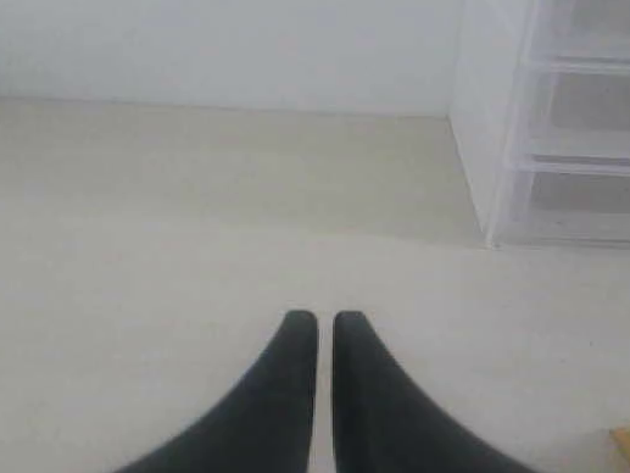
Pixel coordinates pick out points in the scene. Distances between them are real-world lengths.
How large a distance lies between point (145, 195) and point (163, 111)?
19.6cm

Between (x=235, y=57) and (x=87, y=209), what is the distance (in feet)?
0.83

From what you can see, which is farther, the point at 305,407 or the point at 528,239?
the point at 528,239

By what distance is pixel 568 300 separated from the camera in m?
0.43

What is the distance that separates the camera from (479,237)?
0.49 meters

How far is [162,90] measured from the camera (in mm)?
709

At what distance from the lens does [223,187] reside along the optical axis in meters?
0.56

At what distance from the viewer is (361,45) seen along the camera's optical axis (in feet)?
2.13

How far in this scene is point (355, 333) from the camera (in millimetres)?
108

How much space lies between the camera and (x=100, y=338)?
39.8cm

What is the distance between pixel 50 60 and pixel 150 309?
42.4 centimetres

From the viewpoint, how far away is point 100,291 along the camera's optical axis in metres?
0.44

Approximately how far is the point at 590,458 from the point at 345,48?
479 mm

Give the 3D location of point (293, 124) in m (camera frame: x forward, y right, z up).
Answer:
(0.679, -0.025, 0.127)

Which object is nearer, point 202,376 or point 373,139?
point 202,376

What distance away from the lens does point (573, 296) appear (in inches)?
16.91

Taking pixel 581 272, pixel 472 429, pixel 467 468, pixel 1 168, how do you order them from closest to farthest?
pixel 467 468, pixel 472 429, pixel 581 272, pixel 1 168

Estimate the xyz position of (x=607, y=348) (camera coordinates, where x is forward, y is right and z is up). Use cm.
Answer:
(38.8, 18.9, -7.2)

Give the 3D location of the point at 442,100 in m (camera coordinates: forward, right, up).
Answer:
(0.676, 0.146, 0.155)

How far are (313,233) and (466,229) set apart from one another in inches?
5.05

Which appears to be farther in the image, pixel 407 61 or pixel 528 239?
pixel 407 61

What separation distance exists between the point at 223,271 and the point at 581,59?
0.962 ft

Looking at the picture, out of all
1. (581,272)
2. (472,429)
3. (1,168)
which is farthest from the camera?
(1,168)
